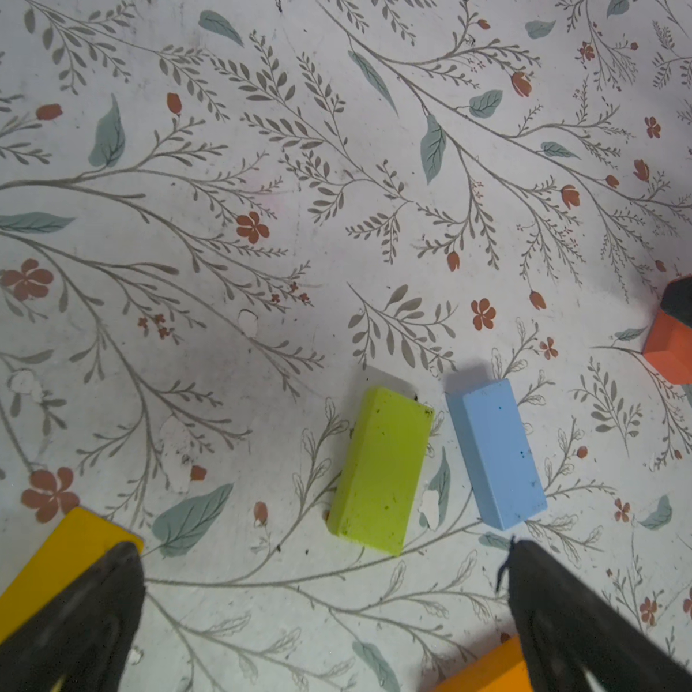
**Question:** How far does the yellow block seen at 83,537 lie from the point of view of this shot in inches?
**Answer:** about 5.4in

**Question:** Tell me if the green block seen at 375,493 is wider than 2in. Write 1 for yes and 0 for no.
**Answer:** 0

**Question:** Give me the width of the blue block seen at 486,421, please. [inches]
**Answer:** about 1.2in

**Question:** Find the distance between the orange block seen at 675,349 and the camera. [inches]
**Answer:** about 9.1in

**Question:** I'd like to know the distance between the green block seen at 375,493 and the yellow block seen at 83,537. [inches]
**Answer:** about 4.3in

